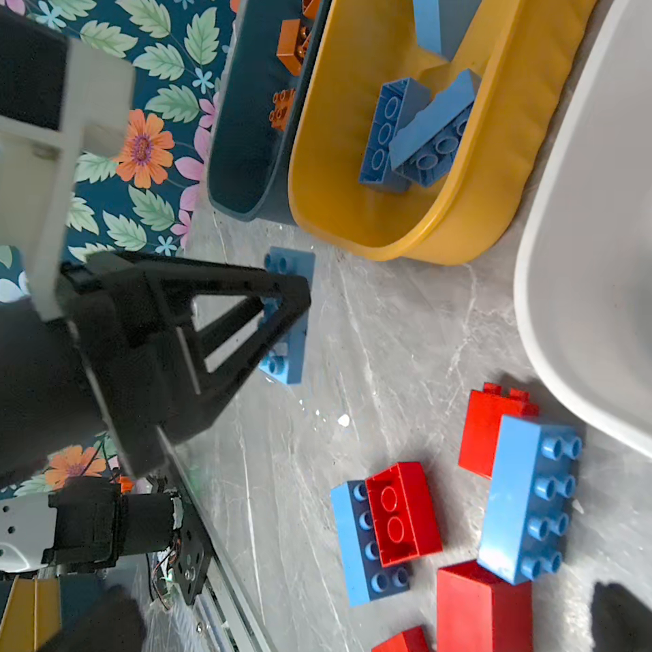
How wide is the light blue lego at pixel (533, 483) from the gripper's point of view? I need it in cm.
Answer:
~3.7cm
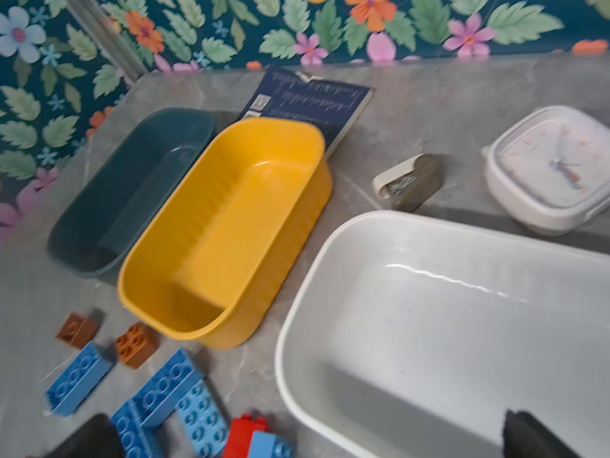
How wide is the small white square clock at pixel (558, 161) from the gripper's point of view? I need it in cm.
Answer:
~10.2cm
